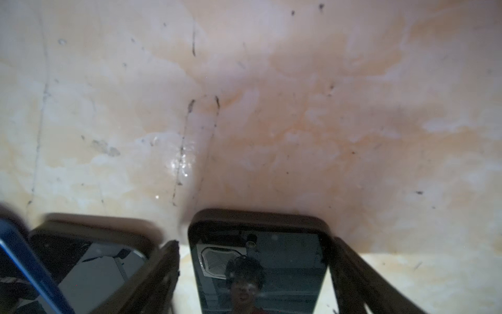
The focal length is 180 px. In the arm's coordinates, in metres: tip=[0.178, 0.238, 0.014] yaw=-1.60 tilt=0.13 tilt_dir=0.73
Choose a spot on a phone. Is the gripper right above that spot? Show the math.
Phone: at (258, 271)
Spot straight below the gripper: (252, 253)
Offset right in the picture ≈ 0.003 m
Offset up in the picture ≈ -0.008 m
Picture right, in the arm's axes = (cos(yaw), sin(yaw)) = (cos(-1.60), sin(-1.60)) = (-0.029, -1.000)
Picture up, in the arm's axes = (-sin(yaw), cos(yaw)) = (1.000, -0.029)
Move = offset right × picture right + offset up × picture up = 0.003 × (-0.029, -1.000) + (-0.008) × (1.000, -0.029) = (-0.008, -0.003) m
Target = tip + move = (0.178, 0.238) + (-0.008, -0.003) = (0.170, 0.235) m
Length of the move = √((-0.008)² + (-0.003)²) = 0.009 m
Lined up (within 0.02 m)? 0.009 < 0.02, so yes
